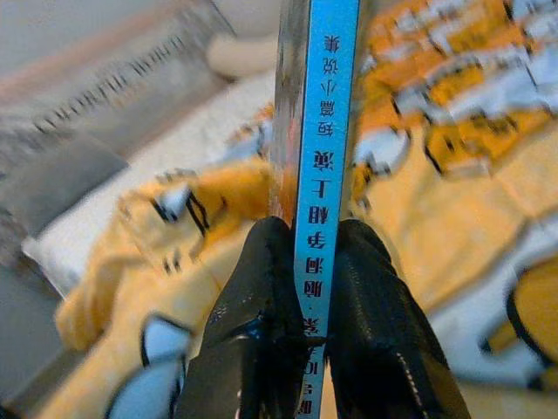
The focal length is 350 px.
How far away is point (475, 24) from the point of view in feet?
2.100

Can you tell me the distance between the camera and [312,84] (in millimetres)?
68

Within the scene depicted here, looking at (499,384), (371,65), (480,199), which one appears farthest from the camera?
(371,65)

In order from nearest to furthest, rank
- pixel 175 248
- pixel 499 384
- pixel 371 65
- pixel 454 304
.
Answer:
pixel 499 384 → pixel 454 304 → pixel 175 248 → pixel 371 65

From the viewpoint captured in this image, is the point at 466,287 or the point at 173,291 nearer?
the point at 466,287

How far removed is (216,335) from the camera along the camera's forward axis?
63mm

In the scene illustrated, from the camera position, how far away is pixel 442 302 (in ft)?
0.756

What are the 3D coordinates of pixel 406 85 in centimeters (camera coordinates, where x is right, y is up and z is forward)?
(21.3, 20.3, 58.2)

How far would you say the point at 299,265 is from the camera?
0.074 meters

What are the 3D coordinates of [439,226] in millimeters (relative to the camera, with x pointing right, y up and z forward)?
(131, -16, 285)

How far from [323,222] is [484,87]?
1.527 ft

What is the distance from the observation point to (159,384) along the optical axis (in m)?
0.296

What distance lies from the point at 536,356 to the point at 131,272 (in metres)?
0.387

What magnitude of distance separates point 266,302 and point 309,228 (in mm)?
18

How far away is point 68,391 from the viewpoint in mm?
294

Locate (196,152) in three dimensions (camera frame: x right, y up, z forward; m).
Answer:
(-0.230, 0.155, 0.993)

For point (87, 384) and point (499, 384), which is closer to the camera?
point (499, 384)

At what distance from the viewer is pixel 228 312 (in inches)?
2.53

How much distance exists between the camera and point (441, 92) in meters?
0.498

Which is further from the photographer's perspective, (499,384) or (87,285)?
(87,285)

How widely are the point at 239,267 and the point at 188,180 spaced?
32.7 cm

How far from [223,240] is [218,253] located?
16mm

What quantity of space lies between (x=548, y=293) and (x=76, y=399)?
34.8 cm
